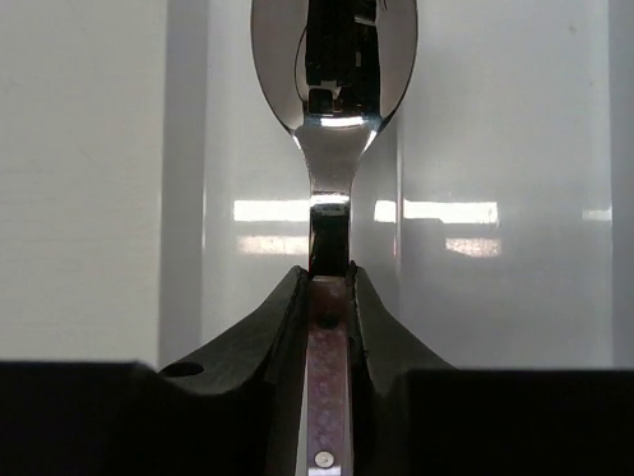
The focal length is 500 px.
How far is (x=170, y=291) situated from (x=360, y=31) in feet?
0.43

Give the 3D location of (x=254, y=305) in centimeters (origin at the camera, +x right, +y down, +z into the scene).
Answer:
(-2.4, 2.6, 19.8)

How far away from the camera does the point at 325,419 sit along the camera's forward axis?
0.13m

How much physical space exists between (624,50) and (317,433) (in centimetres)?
17.3

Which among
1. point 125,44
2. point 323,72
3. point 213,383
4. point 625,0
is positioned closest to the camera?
point 213,383

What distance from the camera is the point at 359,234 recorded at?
0.19 meters

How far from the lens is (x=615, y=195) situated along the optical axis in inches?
6.92

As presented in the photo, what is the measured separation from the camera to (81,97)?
21.3 centimetres

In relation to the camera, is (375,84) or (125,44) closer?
(375,84)

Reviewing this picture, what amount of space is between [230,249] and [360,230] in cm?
5.2

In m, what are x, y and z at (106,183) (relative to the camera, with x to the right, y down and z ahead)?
(-0.086, -0.023, 0.210)

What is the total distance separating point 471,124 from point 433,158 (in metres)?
0.02

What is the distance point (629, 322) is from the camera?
174 mm

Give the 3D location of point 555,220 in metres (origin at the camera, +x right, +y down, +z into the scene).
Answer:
(0.089, -0.007, 0.179)

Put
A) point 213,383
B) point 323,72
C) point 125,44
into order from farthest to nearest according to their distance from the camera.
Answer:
point 125,44
point 323,72
point 213,383

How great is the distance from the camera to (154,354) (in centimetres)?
20.6

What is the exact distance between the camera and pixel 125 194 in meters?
0.21

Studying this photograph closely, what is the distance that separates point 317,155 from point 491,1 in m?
0.11

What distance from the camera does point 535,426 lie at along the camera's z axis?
0.103 ft

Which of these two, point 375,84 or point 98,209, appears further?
point 98,209

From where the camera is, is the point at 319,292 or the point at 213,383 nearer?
the point at 213,383

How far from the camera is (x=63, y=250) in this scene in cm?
21.3

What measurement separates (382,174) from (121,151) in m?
0.11
